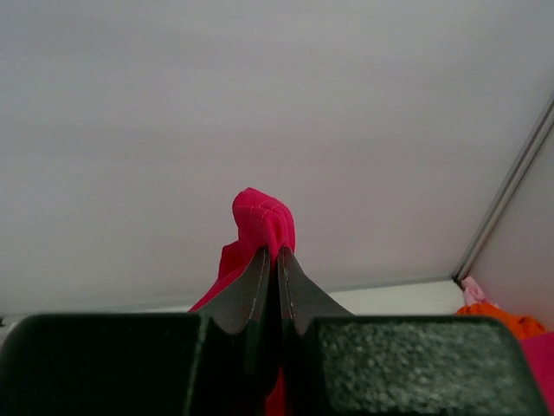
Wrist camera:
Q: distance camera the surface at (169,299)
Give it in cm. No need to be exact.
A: 78 cm.
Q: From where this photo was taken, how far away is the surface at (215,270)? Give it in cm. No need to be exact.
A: 77 cm.
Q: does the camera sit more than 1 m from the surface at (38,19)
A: No.
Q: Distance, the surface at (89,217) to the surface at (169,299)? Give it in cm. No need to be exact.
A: 27 cm.
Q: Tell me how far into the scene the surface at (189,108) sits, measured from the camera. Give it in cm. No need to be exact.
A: 56 cm.
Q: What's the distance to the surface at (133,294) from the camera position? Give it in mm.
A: 750 mm.
